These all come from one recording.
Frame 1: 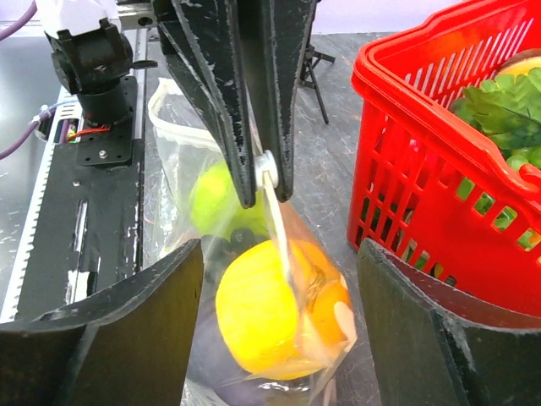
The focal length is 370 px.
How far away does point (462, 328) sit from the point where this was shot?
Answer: 0.06 m.
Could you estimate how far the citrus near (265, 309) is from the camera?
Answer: 0.18 m.
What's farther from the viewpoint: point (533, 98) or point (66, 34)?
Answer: Point (66, 34).
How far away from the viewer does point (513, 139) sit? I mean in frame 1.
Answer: 0.31 m.
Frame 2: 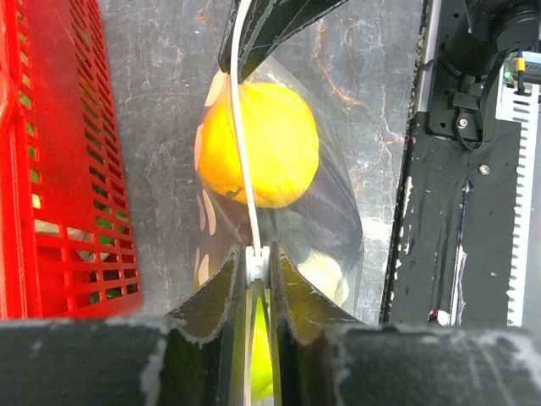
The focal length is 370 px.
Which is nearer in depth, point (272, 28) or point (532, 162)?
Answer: Point (272, 28).
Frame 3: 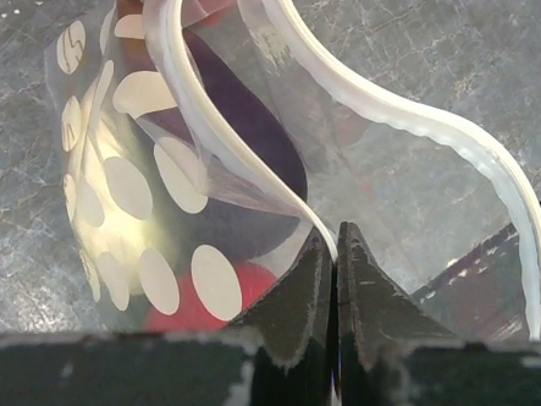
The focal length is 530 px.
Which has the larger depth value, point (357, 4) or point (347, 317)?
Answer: Point (357, 4).
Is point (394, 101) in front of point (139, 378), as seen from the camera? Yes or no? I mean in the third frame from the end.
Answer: No.
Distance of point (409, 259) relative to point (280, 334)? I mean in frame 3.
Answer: 0.34 m.
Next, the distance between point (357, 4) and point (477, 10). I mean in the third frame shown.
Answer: 0.11 m.
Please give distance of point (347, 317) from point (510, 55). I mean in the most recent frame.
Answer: 0.42 m.
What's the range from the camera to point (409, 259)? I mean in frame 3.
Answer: 0.40 m.
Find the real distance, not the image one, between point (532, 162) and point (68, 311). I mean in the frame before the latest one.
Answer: 0.45 m.
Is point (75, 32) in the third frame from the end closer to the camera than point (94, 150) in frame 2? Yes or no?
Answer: No.
